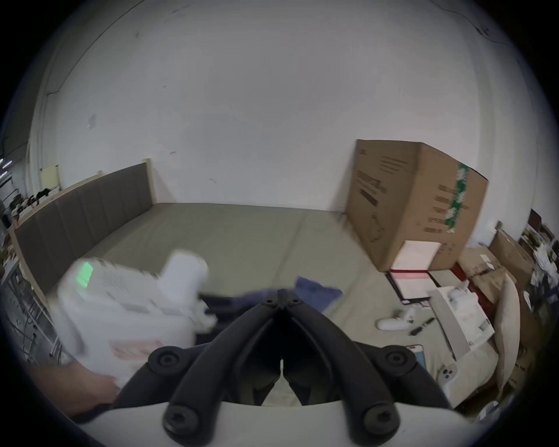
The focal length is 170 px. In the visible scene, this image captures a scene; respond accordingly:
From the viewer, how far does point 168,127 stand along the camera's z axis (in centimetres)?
88.9

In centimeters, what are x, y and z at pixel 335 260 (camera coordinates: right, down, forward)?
(22.3, 14.5, 62.3)

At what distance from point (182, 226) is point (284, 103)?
0.919 m

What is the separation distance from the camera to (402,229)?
469 mm

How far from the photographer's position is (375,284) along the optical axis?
0.500m

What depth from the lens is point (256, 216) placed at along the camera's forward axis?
3.124 ft

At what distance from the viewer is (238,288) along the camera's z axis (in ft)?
1.564

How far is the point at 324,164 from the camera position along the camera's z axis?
97.5 centimetres

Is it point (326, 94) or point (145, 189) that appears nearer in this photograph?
point (326, 94)

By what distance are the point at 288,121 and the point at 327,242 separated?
28.80 inches

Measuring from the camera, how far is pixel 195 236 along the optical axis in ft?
2.377

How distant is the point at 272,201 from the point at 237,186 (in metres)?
0.261

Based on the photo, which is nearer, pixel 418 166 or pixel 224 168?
pixel 418 166

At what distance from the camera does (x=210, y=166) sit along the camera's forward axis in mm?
1018

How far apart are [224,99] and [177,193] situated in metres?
0.773

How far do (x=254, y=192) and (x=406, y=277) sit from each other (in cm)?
97.9

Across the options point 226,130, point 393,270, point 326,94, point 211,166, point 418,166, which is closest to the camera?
point 418,166

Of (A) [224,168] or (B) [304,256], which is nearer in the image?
(B) [304,256]

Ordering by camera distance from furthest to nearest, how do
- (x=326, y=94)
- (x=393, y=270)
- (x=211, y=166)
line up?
(x=211, y=166), (x=326, y=94), (x=393, y=270)

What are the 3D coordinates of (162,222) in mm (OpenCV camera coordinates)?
(-694, -6, 828)

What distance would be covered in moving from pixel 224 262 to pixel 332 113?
0.995 meters

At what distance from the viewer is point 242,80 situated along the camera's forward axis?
750 mm

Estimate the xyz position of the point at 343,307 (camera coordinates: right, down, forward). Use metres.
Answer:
(0.186, 0.245, 0.422)
